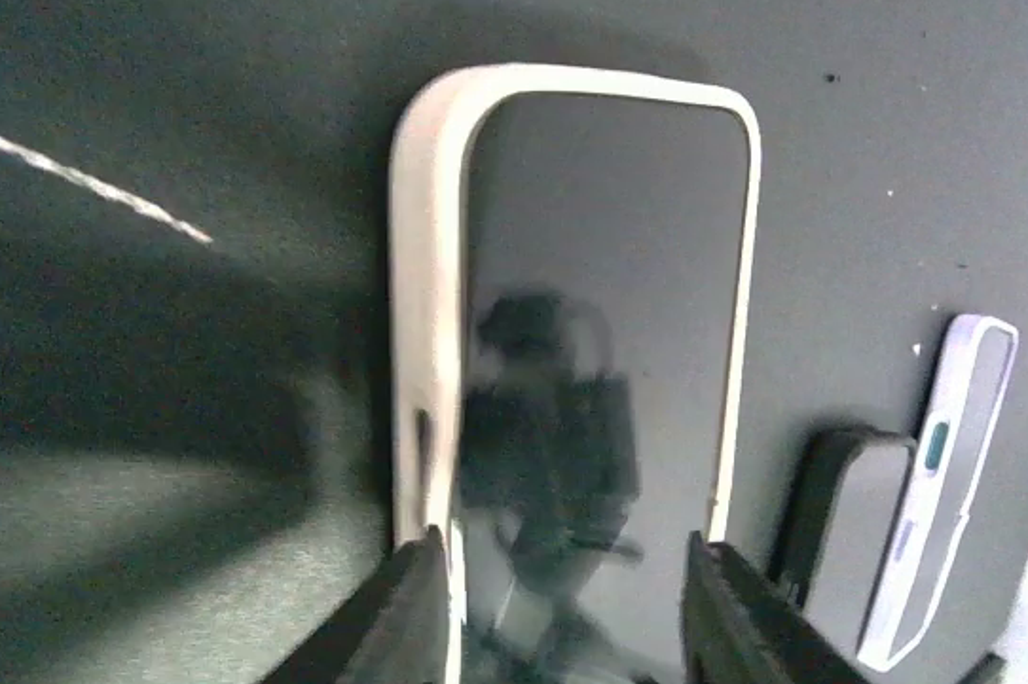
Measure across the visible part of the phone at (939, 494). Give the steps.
Physical size ≈ 15.2 cm
Opposite edges: (892, 667), (988, 317)
Size in the image = sqrt((988 - 892)^2 + (667 - 317)^2) = 363 px
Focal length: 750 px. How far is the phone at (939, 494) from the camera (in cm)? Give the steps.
Distance from the camera = focal length * physical size / size in the image = 750 * 15.2 / 363 = 31.4 cm
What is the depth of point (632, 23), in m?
0.120
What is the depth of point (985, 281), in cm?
31.7
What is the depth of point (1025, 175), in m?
0.321
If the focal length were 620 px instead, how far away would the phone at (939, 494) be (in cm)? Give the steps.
Distance from the camera = focal length * physical size / size in the image = 620 * 15.2 / 363 = 26.0 cm
